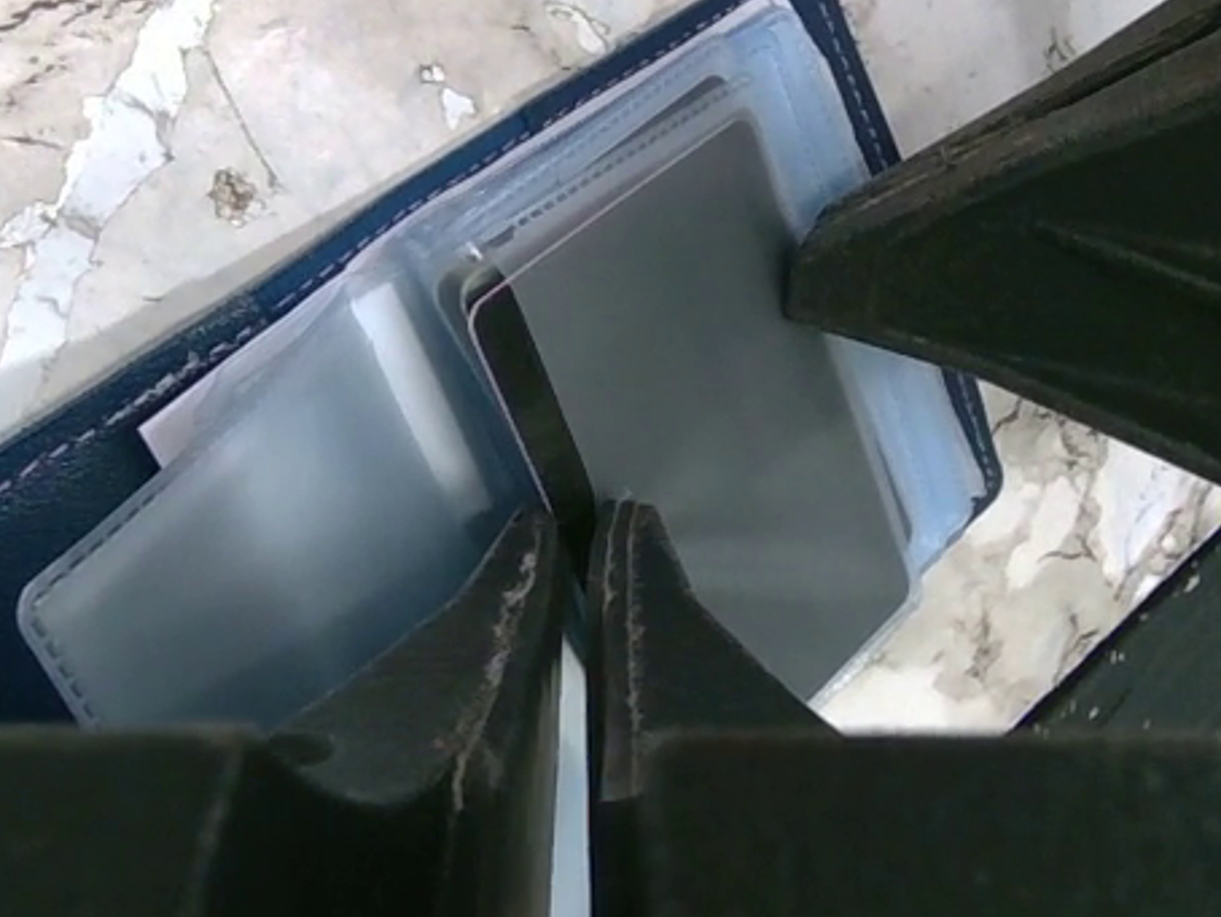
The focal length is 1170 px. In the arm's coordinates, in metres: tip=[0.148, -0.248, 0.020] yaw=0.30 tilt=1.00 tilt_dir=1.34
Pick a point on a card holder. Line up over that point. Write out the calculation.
Card holder: at (203, 582)
Going straight down, the gripper lands at: (540, 517)
Offset right in the image ≈ -0.047 m
Offset up in the image ≈ -0.002 m
Image right, in the arm's axes = (cos(yaw), sin(yaw)) = (cos(0.30), sin(0.30)) = (0.955, 0.296)
Image up, in the arm's axes = (-sin(yaw), cos(yaw)) = (-0.296, 0.955)
Move = offset right × image right + offset up × image up = -0.047 × (0.955, 0.296) + (-0.002) × (-0.296, 0.955) = (-0.044, -0.016) m
Goal = tip + move = (0.148, -0.248) + (-0.044, -0.016) = (0.104, -0.264) m
Length of the move = √((-0.044)² + (-0.016)²) = 0.047 m
Lined up before moving (within 0.02 m)? 0.047 ≥ 0.02, so no
